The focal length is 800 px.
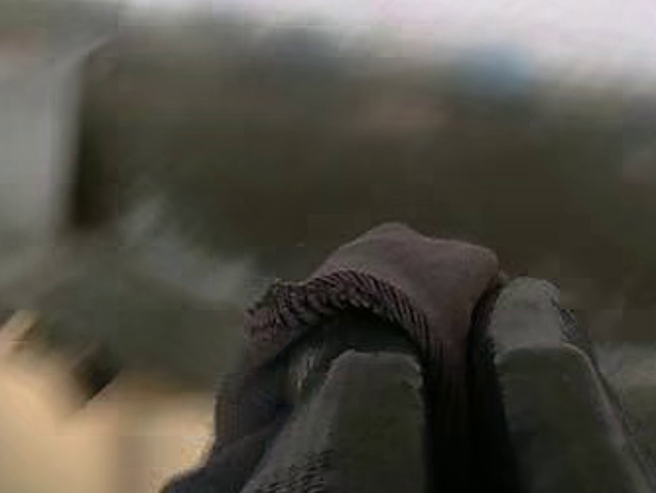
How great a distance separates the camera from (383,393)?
6.6cm

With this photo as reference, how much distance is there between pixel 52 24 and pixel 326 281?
25.3 centimetres

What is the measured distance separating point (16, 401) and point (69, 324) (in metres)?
0.037

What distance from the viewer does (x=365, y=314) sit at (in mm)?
84

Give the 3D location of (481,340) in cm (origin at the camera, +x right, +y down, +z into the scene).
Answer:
(1.6, 0.9, 7.9)

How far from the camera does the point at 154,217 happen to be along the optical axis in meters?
0.316

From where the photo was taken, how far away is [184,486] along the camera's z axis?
8.5cm

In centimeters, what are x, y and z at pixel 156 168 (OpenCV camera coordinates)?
(-6.5, -3.0, 30.9)

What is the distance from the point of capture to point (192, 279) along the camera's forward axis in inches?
12.60

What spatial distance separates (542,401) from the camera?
2.59 inches

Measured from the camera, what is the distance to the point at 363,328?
83 millimetres

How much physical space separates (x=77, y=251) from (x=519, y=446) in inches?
11.22

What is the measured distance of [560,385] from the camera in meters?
0.067

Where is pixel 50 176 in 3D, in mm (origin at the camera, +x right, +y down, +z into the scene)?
(-106, -27, 312)

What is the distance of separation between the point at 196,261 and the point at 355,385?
0.257 metres

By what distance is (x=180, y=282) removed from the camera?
321 millimetres
